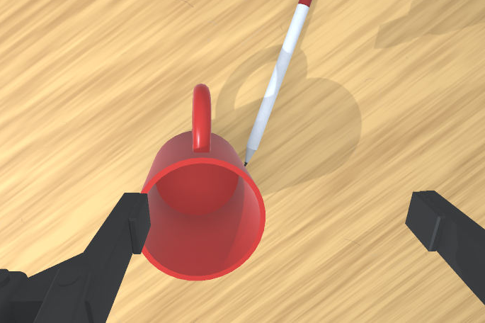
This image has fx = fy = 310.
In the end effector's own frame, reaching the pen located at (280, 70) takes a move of two centimetres to the right, two centimetres up and fourteen centimetres forward.
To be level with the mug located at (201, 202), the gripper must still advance twelve centimetres.
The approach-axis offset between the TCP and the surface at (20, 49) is thirteen centimetres.
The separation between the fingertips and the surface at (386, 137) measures nineteen centimetres.
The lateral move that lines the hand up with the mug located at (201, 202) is four centimetres to the left.
